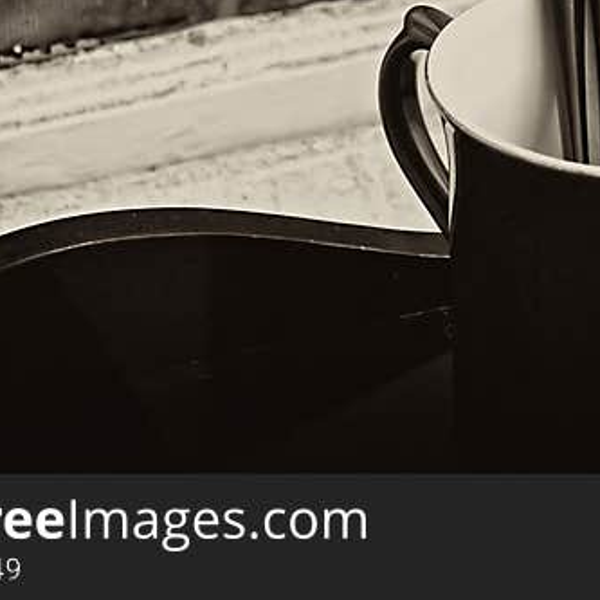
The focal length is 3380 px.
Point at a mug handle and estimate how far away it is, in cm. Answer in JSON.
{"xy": [409, 112], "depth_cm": 72.4}
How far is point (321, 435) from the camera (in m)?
0.737
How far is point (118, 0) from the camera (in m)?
0.895
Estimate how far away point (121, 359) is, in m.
0.757
